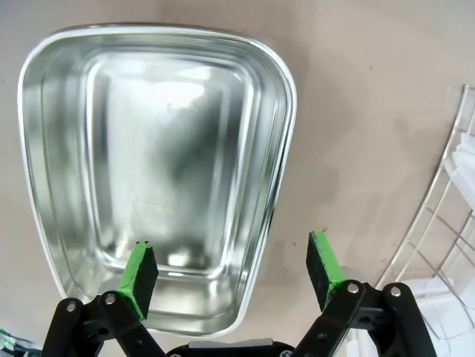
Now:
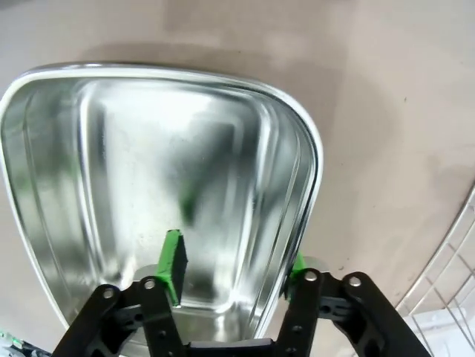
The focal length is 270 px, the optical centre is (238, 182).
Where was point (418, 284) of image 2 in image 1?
[401, 249]
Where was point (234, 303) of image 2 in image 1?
[224, 267]
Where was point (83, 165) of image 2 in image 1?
[87, 135]
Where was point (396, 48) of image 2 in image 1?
[358, 25]
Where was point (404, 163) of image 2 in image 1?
[374, 125]
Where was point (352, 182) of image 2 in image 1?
[327, 143]
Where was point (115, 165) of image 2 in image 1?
[114, 133]
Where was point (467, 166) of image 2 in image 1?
[436, 131]
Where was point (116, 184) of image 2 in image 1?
[115, 151]
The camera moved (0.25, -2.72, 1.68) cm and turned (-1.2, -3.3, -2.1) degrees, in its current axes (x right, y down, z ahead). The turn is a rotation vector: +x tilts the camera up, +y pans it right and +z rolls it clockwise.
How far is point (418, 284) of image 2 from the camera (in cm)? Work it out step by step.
Same point in image 1: (401, 249)
Lens distortion: too large to triangulate
Depth by eye ≈ 19.8 cm
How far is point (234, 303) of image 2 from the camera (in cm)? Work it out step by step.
Same point in image 1: (224, 267)
Lens distortion: too large to triangulate
Depth by eye ≈ 19.0 cm
